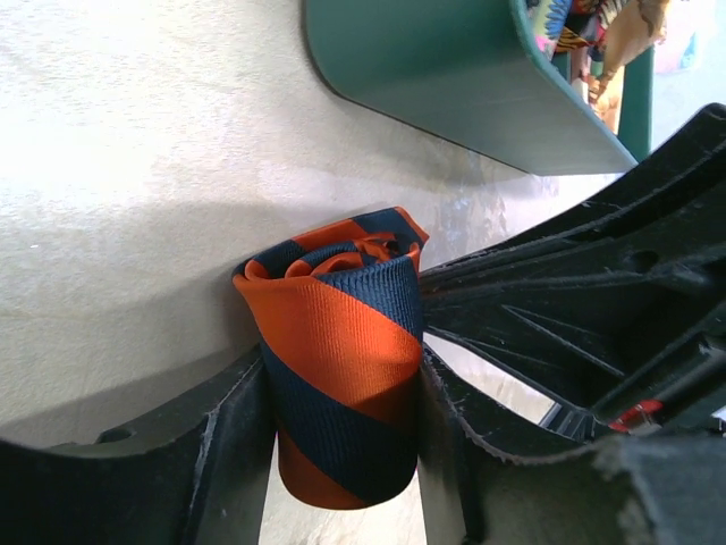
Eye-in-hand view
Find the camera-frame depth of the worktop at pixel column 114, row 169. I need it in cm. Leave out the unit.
11.6
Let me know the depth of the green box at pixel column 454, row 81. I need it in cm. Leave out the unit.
15.0
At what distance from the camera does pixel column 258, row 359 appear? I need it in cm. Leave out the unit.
11.9
